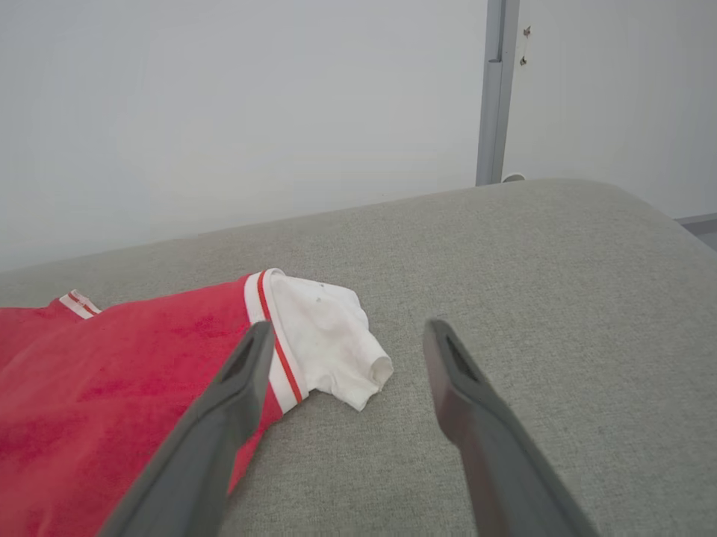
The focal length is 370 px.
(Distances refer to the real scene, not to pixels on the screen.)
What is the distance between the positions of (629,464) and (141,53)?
0.606 meters

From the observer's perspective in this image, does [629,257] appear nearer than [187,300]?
No

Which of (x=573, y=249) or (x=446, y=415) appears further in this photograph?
(x=573, y=249)

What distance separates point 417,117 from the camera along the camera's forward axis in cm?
54.4

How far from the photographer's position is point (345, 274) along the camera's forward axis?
328mm

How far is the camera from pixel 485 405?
7.8cm

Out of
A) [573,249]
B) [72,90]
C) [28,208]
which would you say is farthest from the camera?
[28,208]

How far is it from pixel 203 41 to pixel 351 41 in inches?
7.30

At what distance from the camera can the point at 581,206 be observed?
38.8 centimetres

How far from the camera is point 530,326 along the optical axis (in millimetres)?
266

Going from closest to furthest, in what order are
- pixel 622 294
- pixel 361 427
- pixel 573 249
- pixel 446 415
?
pixel 446 415 < pixel 361 427 < pixel 622 294 < pixel 573 249

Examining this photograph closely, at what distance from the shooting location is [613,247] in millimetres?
328

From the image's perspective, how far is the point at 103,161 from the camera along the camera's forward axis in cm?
51.1

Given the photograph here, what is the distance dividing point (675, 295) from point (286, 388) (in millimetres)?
289

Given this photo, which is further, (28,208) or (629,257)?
(28,208)

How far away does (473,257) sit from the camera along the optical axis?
331mm

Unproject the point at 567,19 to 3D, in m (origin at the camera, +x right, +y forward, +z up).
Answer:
(0.298, 0.526, 0.355)

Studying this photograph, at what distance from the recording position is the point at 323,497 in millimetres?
195

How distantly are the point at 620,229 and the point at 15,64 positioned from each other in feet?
2.335

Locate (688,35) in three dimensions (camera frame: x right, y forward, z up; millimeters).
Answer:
(511, 564, 361)

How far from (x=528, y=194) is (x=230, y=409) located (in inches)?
16.34

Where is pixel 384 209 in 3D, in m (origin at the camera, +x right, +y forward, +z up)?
(0.028, 0.416, 0.065)

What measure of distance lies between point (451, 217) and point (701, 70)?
1.911 ft
